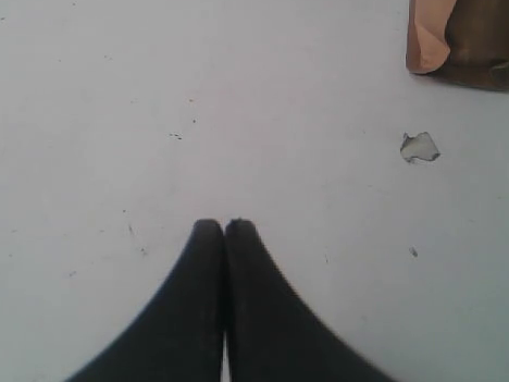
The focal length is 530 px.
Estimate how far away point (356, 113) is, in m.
0.32
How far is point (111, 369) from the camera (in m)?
0.07
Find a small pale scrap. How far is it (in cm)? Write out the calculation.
Position in the image: (419, 146)
Edges: (400, 148), (436, 146)
Apparent size = √((436 − 400)² + (148 − 146)²) = 36 px
True size ≈ 1.9 cm
Depth = focal length × true size / apparent size = 530 × 1.9 / 36 = 28.0 cm
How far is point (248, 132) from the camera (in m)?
0.31
